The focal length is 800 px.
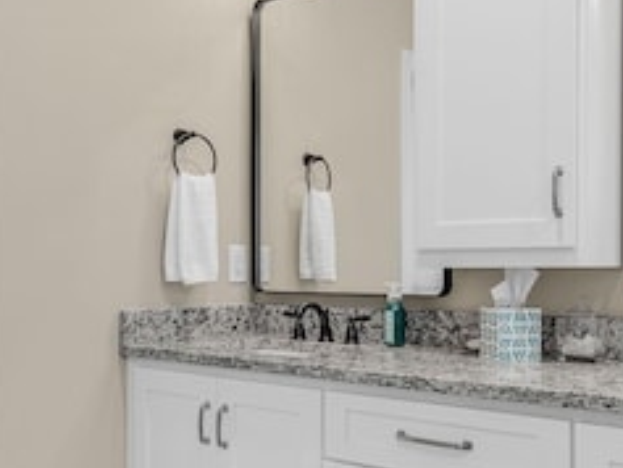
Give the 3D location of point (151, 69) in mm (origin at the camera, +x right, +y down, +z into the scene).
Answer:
(-483, -491, 2461)

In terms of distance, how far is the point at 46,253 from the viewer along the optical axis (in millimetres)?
2167

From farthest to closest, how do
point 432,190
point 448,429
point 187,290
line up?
point 187,290, point 432,190, point 448,429

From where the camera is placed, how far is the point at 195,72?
260cm

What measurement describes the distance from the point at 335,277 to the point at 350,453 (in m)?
0.82

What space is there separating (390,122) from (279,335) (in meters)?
0.78

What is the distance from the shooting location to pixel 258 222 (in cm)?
273

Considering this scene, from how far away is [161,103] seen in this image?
97.8 inches

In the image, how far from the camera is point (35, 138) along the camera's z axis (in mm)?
2156

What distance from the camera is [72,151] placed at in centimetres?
225

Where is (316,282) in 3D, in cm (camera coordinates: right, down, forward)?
(2, 16, 257)

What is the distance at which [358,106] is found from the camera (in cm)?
249

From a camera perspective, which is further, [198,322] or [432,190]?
[198,322]

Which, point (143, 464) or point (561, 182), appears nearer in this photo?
point (561, 182)

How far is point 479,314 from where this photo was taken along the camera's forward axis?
2.22 metres

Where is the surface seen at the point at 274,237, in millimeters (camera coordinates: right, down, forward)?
(-122, 18, 2680)

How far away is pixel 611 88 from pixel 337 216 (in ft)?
2.98

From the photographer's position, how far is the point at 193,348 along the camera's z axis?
217 cm

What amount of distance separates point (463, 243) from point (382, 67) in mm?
707

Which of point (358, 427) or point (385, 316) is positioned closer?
point (358, 427)

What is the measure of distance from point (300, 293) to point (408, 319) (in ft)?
1.35

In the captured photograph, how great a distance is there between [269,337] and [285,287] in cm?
18

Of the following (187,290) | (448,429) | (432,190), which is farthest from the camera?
(187,290)
